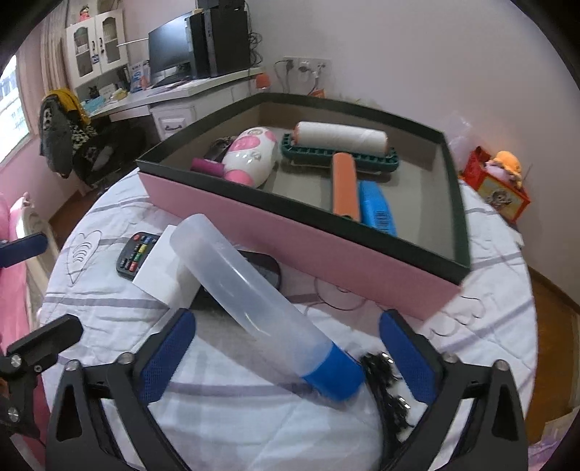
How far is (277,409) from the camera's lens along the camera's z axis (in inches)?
3.89

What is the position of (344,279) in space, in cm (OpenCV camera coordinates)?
(3.7, 2.0, 13.7)

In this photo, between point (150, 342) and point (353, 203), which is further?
point (353, 203)

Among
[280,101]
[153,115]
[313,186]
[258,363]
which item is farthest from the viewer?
[153,115]

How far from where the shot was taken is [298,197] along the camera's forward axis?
199mm

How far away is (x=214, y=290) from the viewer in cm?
10.4

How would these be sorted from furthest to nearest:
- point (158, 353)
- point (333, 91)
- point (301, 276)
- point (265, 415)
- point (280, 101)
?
point (333, 91) → point (280, 101) → point (301, 276) → point (265, 415) → point (158, 353)

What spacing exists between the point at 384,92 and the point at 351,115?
2.649 feet

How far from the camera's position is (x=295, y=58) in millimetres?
805

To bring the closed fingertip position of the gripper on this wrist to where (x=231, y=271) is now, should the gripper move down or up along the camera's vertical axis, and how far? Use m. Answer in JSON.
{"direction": "up", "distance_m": 0.026}

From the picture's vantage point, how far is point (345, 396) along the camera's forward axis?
92 mm

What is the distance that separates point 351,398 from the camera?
0.101 metres

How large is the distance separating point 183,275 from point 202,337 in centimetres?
4.2

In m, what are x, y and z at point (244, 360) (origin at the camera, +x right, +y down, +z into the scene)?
(-0.024, 0.065, 0.117)

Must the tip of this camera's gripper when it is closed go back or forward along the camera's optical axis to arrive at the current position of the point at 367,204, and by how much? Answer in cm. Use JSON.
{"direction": "forward", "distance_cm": 3.9}

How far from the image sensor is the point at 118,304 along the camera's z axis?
0.135 metres

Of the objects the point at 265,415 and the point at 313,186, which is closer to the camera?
the point at 265,415

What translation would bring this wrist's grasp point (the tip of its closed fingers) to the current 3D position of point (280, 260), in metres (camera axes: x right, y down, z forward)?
(-0.005, -0.028, 0.028)

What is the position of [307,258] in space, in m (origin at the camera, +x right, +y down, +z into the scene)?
(0.014, 0.007, 0.140)

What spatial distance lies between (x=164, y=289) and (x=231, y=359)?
0.185 feet

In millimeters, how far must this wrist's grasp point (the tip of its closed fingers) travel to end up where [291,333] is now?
33

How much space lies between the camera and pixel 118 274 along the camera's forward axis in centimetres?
15.3

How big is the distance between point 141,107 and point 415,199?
1183mm

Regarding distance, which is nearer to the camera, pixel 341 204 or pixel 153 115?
pixel 341 204

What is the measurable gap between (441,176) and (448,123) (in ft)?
2.929

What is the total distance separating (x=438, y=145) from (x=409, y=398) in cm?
28.1

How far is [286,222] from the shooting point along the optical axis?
0.125 m
